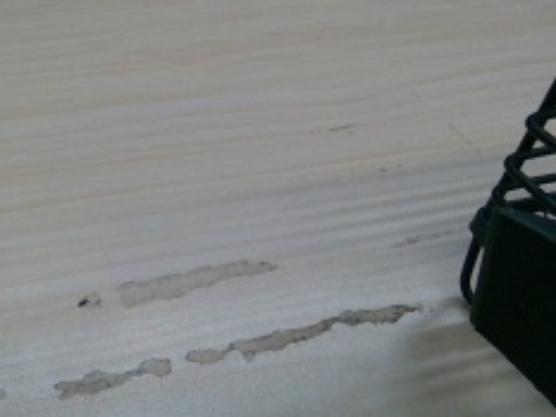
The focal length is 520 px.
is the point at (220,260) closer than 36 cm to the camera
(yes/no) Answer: Yes.
